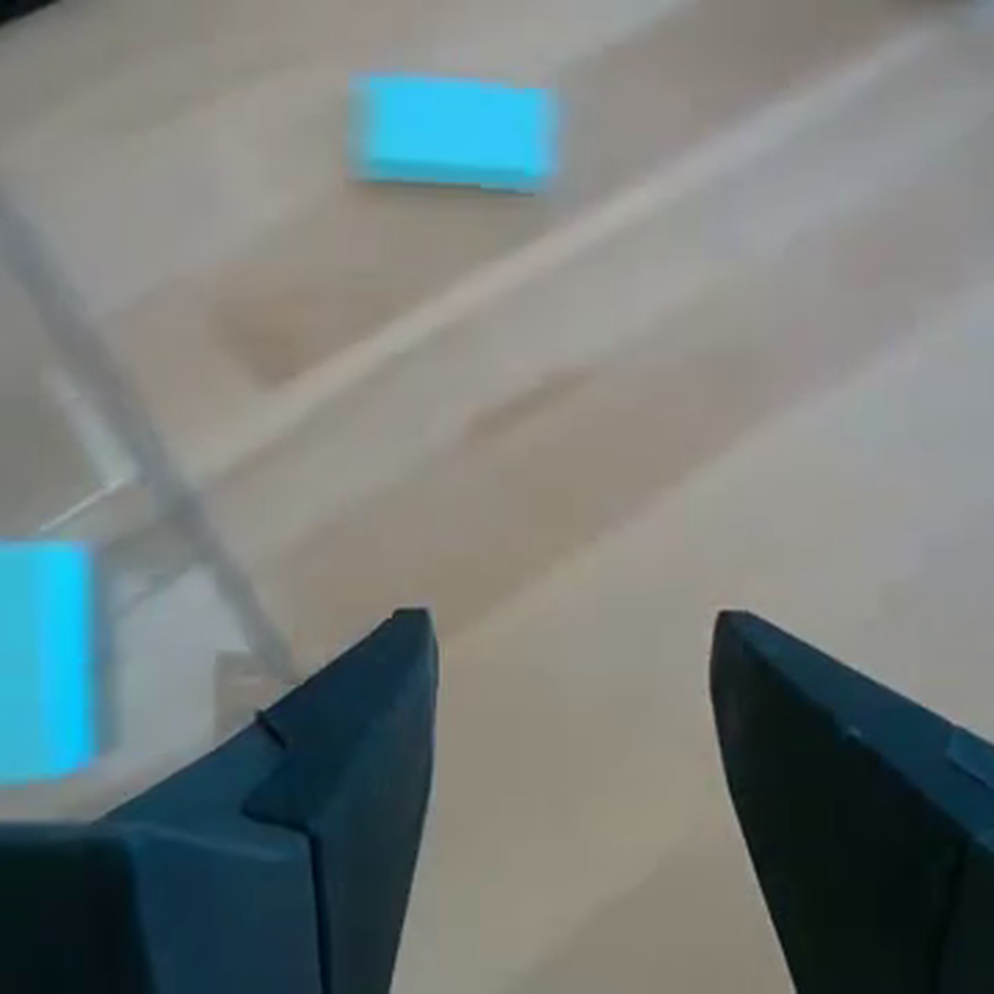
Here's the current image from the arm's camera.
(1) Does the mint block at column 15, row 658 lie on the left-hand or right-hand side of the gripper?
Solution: Left.
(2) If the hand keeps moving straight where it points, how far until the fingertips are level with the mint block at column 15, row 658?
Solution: Approx. 10.9 cm.
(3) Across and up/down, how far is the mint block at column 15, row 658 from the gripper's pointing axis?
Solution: 13.5 cm to the left and 6.1 cm down.
